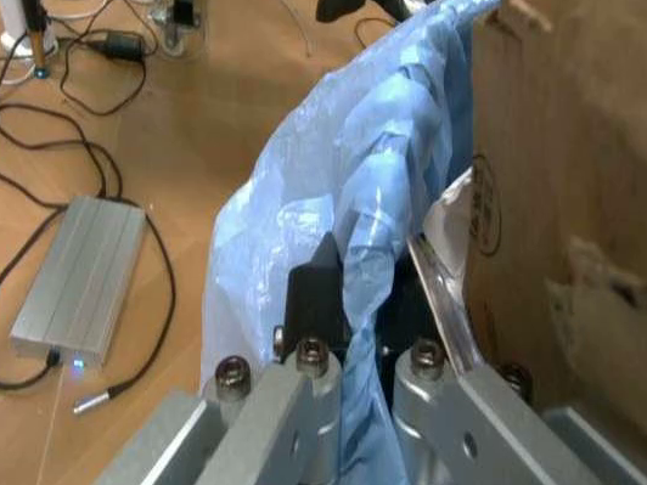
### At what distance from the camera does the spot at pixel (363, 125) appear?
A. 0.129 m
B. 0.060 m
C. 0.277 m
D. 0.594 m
A. 0.129 m

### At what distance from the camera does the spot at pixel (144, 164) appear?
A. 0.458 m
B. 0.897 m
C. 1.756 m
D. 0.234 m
B. 0.897 m

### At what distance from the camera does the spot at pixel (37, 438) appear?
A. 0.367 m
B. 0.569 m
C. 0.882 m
B. 0.569 m

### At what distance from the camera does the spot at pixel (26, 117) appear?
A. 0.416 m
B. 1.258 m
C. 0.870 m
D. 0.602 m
C. 0.870 m

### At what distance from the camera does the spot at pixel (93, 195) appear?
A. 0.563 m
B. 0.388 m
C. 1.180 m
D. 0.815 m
D. 0.815 m

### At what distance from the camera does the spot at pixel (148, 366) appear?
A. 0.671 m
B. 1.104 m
A. 0.671 m

